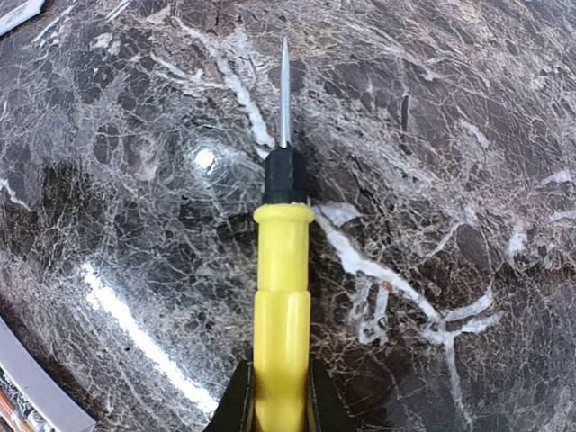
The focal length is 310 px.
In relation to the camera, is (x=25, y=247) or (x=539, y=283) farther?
(x=25, y=247)

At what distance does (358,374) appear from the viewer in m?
0.10

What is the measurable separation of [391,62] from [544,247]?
0.336 feet

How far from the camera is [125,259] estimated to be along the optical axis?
0.11 m

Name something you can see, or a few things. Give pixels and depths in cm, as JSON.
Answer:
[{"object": "yellow screwdriver", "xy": [282, 297], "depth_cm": 8.5}]

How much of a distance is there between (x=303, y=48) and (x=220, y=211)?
0.08 m

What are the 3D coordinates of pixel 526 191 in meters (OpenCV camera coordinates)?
(0.103, -0.011, 0.100)

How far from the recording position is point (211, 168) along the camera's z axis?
4.43 inches

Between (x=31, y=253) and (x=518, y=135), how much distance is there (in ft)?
0.76

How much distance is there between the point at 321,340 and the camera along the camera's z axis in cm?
9.9

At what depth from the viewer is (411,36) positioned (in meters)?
0.12

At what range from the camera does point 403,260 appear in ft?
0.33

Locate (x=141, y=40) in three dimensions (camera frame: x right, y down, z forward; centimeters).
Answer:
(-7.0, -9.0, 12.9)

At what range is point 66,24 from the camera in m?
0.14

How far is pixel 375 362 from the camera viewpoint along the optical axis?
0.10m

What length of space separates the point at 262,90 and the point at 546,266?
0.14 meters

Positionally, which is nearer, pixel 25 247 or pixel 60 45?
pixel 25 247
